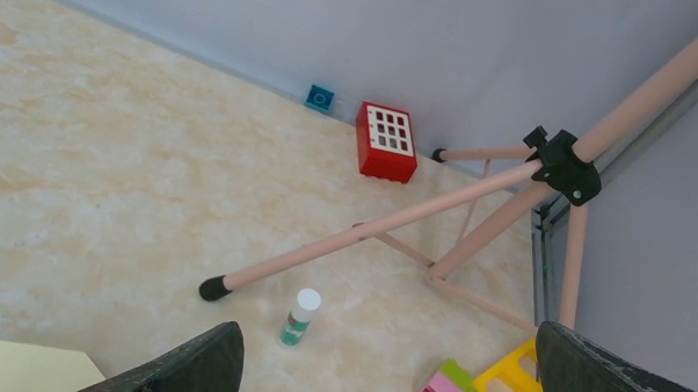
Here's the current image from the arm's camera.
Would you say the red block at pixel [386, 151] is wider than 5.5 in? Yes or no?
no

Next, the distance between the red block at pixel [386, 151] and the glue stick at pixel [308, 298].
Estimated: 10.3 in.

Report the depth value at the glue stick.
Close to 15.7 in.

